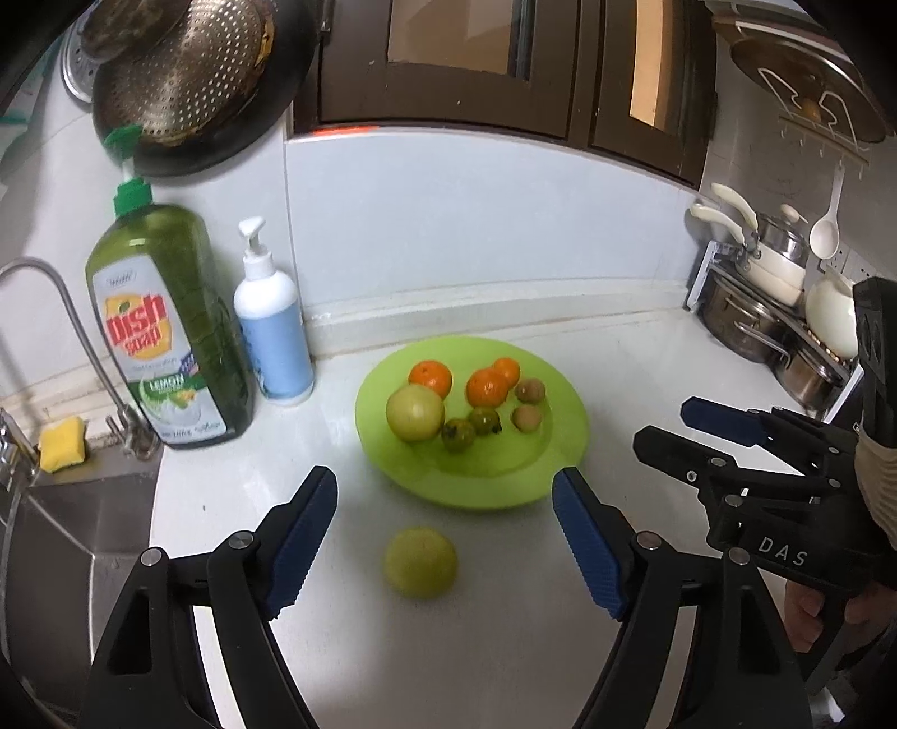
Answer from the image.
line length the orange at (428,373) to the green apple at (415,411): 5.6 cm
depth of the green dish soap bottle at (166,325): 19.1 cm
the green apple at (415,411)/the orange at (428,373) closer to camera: the green apple
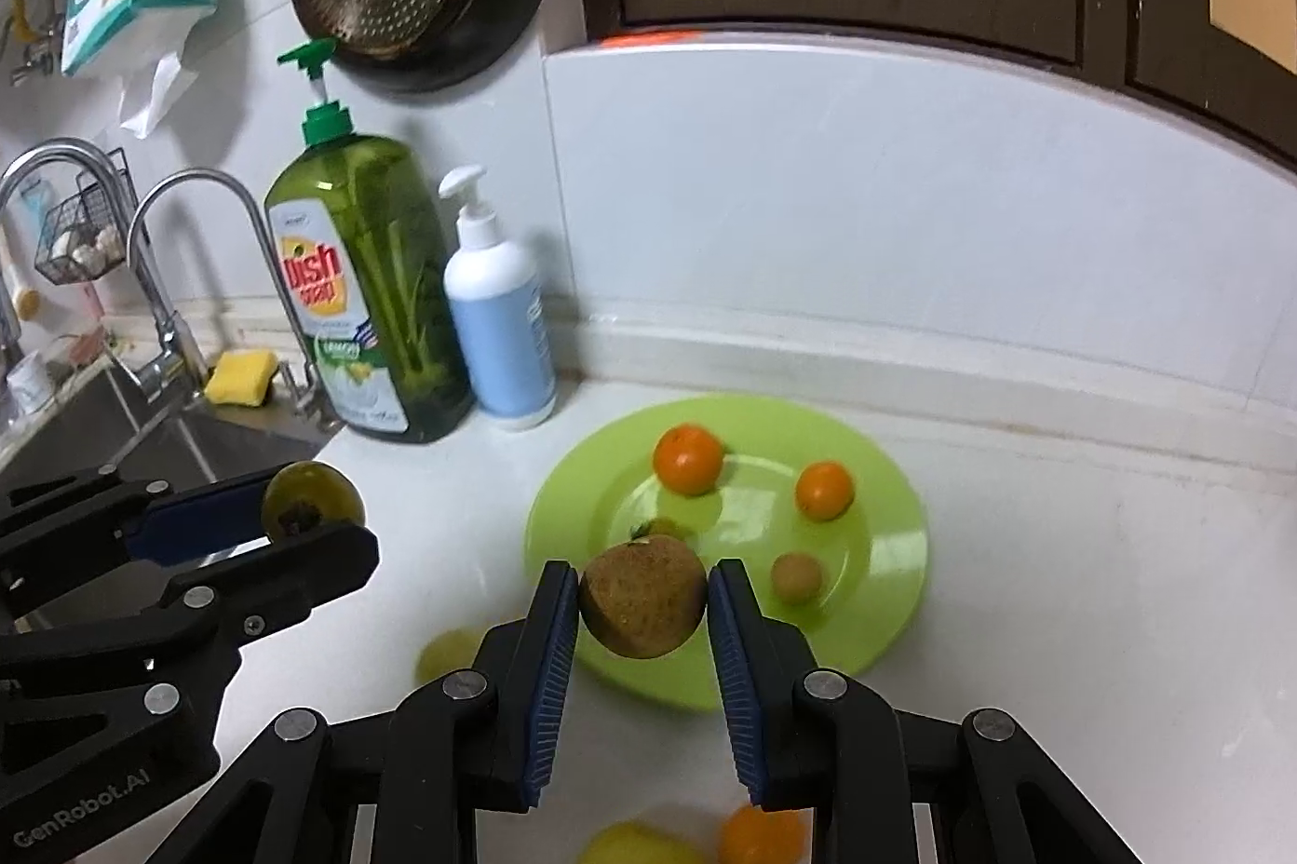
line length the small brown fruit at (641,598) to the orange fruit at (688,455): 21.5 cm
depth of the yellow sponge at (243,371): 50.9 cm
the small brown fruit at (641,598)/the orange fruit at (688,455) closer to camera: the small brown fruit
